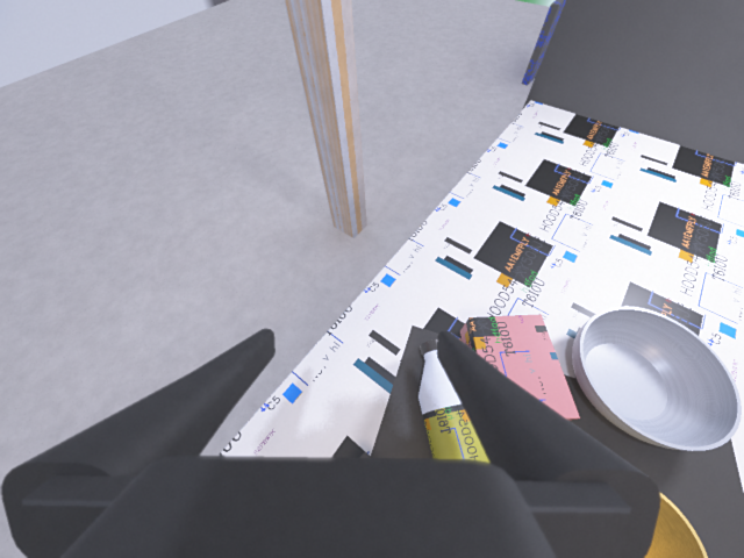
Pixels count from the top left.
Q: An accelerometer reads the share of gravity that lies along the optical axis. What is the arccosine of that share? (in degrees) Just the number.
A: 31
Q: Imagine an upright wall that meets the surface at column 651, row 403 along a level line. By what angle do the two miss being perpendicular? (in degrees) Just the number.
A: 0
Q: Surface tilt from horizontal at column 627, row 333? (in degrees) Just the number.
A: 44
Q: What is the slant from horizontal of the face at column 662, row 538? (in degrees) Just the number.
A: 87
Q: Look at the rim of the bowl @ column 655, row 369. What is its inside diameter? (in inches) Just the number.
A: 6
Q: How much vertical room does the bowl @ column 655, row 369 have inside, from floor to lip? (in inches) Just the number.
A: 2
